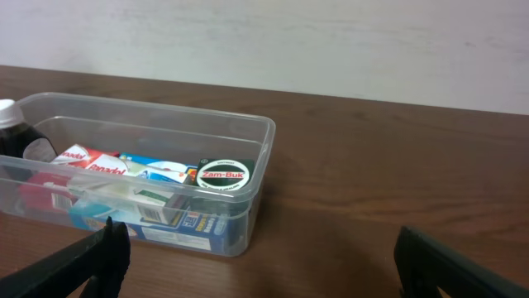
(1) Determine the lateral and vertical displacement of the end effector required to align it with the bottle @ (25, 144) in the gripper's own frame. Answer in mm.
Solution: 271 millimeters to the left, 51 millimeters down
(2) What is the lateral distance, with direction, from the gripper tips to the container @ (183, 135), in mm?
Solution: 104 millimeters to the left
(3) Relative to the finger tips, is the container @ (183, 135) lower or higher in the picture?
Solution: higher
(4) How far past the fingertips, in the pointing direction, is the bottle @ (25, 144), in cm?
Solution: 20.3 centimeters
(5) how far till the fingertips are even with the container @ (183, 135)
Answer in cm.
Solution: 25.1 centimeters
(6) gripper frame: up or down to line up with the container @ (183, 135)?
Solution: down
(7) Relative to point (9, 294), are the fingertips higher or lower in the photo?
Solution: higher
